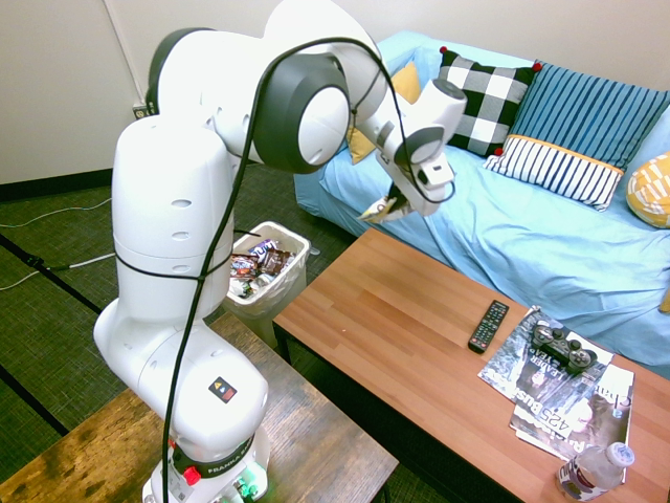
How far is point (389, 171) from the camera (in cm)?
91.9
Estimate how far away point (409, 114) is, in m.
0.693
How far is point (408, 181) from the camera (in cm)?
87.1
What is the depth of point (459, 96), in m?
0.702
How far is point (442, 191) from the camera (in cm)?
82.9
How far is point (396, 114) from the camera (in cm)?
69.5
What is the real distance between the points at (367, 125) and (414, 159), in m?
0.103
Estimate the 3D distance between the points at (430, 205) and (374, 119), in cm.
22.7
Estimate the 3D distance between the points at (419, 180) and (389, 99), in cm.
18.0
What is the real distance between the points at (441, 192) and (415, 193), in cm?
5.9
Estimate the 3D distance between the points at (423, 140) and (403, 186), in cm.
20.5
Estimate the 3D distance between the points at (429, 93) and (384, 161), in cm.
24.0
